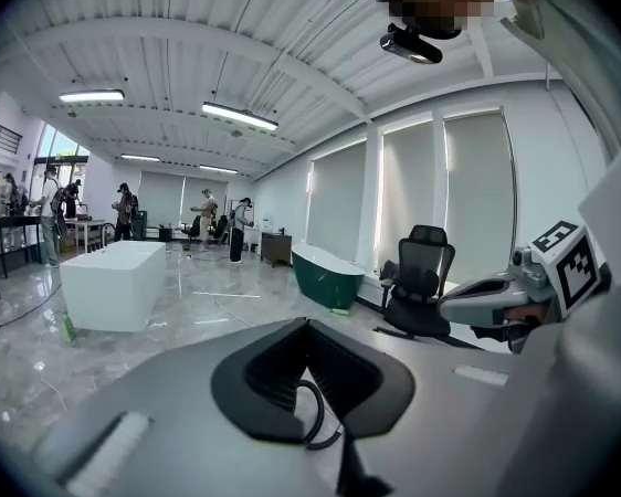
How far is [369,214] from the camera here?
7.653 feet

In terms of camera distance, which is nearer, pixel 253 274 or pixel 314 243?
pixel 253 274

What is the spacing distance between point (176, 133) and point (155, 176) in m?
1.84

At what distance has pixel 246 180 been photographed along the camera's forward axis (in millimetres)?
5256

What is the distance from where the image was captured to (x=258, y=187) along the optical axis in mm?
5451

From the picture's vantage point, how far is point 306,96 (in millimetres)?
1917

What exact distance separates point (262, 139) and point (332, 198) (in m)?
1.94

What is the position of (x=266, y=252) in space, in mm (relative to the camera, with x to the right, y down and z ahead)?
(-1092, 101, 4095)

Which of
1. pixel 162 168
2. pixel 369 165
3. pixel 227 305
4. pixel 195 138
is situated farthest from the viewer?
pixel 162 168

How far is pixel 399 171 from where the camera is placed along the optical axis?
2.05 meters

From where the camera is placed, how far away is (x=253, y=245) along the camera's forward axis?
17.616 feet

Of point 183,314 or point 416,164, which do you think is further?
point 416,164

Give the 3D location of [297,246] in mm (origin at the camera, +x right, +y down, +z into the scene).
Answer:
(-215, -28, 2819)

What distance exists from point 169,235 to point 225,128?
4.18 metres

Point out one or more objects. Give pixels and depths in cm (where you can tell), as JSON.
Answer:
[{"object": "white rectangular tub", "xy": [119, 279]}, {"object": "dark green tub", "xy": [334, 279], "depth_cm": 199.8}, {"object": "black office chair", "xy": [417, 284], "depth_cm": 142.6}]

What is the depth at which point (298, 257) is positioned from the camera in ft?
7.89

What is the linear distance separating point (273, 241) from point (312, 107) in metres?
2.78

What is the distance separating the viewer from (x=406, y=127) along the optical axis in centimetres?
185.9
